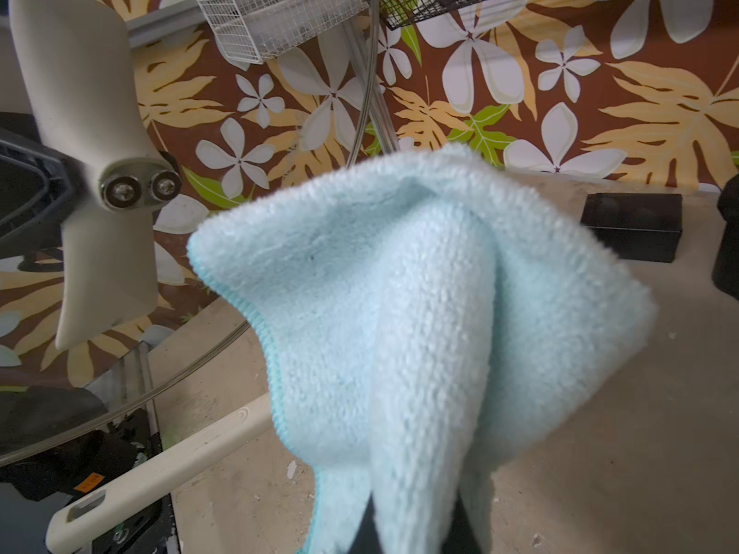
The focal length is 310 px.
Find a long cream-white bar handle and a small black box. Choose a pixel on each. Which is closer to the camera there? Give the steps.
Long cream-white bar handle: at (87, 518), depth ≈ 24.2 cm
Small black box: at (635, 222), depth ≈ 36.8 cm
Comparison: 24.2 < 36.8
Closer to the camera: long cream-white bar handle
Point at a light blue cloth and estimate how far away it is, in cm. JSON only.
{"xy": [444, 316], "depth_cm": 6.5}
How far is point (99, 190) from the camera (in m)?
0.141
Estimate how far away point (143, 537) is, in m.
0.357
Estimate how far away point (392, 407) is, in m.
0.066
